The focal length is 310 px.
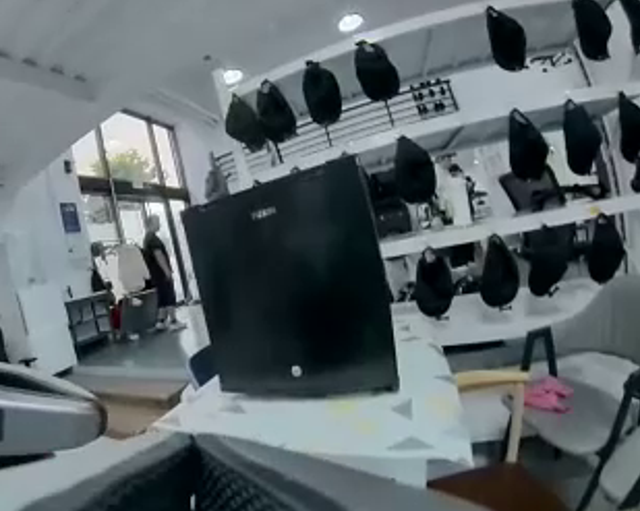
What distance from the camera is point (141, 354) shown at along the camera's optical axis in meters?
2.909

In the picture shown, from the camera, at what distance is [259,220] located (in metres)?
0.660

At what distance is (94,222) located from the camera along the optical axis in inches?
154.49

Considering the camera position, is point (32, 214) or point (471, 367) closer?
point (471, 367)

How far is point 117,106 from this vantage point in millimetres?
2231

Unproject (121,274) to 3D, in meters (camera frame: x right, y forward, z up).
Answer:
(-2.907, 3.981, -0.256)

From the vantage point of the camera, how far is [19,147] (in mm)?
2240

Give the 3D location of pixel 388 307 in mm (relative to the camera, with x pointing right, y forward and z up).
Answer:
(137, 649, -100)

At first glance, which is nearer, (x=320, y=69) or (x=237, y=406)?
(x=237, y=406)

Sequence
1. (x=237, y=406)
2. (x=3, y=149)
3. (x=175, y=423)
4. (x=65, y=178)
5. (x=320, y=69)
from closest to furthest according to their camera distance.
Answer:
(x=175, y=423) < (x=237, y=406) < (x=320, y=69) < (x=3, y=149) < (x=65, y=178)

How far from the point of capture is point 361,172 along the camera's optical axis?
2.086 feet

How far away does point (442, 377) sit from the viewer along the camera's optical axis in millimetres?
732

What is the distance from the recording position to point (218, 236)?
67.6 centimetres

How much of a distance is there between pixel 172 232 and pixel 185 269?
2.515 feet

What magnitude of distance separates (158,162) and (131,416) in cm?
497.9

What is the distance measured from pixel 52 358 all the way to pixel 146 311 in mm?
1811

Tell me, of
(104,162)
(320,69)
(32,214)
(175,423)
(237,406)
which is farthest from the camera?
(104,162)

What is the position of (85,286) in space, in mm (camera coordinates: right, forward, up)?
(-3086, 3364, -399)

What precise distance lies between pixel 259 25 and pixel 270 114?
1.280 m

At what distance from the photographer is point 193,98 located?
5.234 metres

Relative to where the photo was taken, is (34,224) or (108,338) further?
(108,338)

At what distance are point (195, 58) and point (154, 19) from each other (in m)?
0.439

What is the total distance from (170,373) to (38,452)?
271.8 cm
